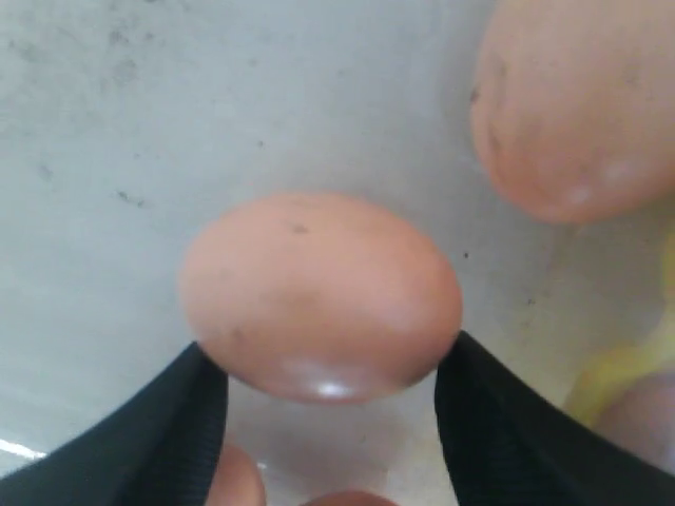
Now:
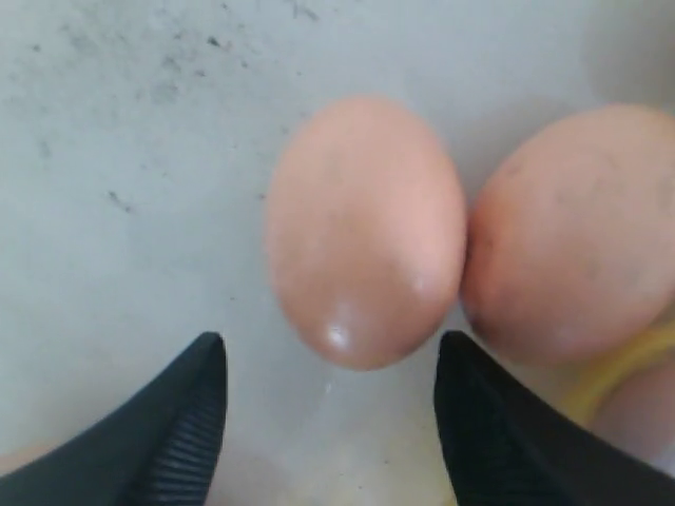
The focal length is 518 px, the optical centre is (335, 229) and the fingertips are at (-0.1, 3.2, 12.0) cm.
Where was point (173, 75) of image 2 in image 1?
[125, 50]
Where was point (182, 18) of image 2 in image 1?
out of view
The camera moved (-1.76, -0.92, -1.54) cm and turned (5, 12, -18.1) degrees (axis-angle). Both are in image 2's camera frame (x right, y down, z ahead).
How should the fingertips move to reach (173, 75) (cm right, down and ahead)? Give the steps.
Match in image 1: (125, 50)
Lens distortion: small
With the camera's turn undone = (125, 50) rotated by (-5, -12, 18.1) degrees = (64, 6)
Parallax in x = 64 - 173 = -109 px
Pixels from centre = 64 - 335 = -271 px
Depth = (focal length × move right - pixels from centre × move ahead) / parallax = (518 × (-1.76) - (-271) × (-1.54)) / (-109) = (-911.68 - 417.34) / (-109) = -1329.02 / (-109) = 12.2 cm
Right of the camera = (x - centre x) × depth / focal length = (173 - 335) × 12.2 / 518 = -3.8 cm
Down from the camera = (y - centre y) × depth / focal length = (75 - 229) × 12.2 / 518 = -3.6 cm
From the fingertips = (right, down, depth) - fingertips = (-3.8, -3.6, 12.2) - (-0.1, 3.2, 12.0) = (-3.7, -6.8, 0.2) cm
Is that point where the fingertips would close? no
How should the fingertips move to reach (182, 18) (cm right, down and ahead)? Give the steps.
Match in image 1: out of view, so can't triangulate
Depth ≈ 11.9 cm
Right of the camera = (x - centre x) × depth / focal length = (182 - 335) × 11.9 / 518 = -3.5 cm
Down from the camera = (y - centre y) × depth / focal length = (18 - 229) × 11.9 / 518 = -4.8 cm
From the fingertips = (right, down, depth) - fingertips = (-3.5, -4.8, 11.9) - (-0.1, 3.2, 12.0) = (-3.4, -8.0, -0.1) cm
Is that point where the fingertips would close? no
